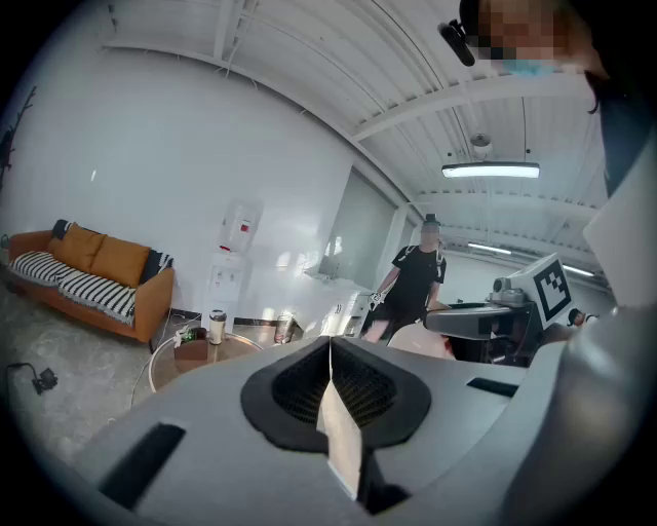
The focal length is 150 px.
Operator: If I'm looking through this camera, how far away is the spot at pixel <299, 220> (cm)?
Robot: 185.5 cm
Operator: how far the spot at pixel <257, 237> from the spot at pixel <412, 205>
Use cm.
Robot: 337.7 cm
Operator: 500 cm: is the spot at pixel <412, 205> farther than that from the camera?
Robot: Nope
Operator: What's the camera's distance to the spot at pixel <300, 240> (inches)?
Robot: 75.5 in
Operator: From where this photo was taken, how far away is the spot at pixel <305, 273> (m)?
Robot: 2.016 m
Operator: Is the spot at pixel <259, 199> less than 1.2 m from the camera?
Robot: Nope
